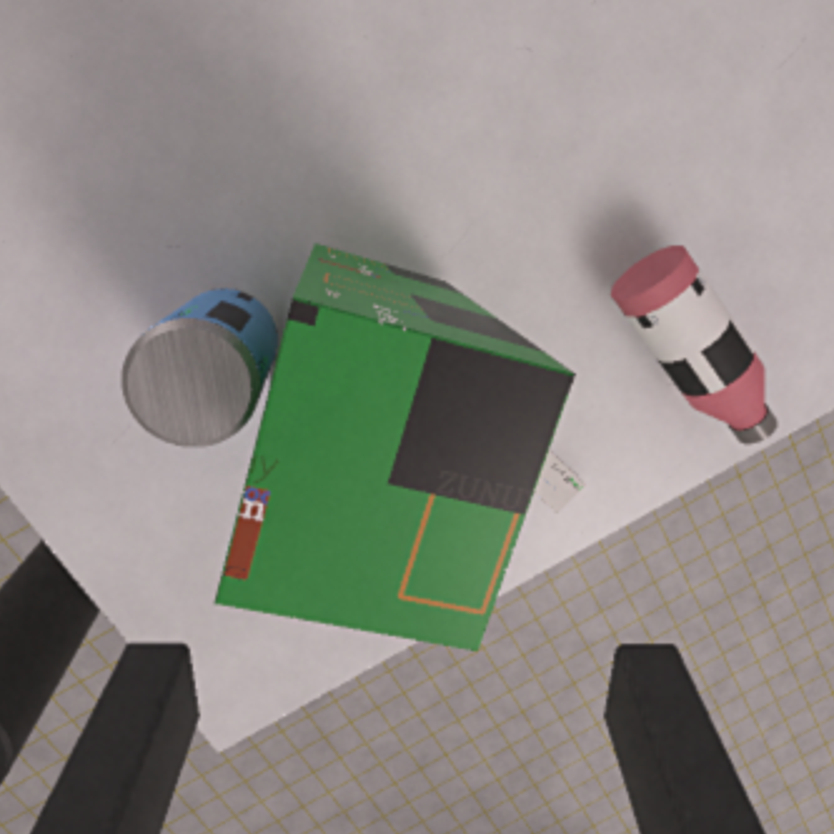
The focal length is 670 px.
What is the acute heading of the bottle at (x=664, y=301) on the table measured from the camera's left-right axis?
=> 51°
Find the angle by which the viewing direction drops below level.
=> 71°
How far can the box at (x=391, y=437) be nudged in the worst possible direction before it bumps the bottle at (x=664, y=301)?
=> 0.109m
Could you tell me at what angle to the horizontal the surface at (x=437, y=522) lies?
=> 0°
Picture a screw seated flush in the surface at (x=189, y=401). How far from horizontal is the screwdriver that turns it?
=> 90°
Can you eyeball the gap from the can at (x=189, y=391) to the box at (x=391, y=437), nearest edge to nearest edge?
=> 0.006m
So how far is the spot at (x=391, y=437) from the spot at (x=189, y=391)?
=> 0.160m
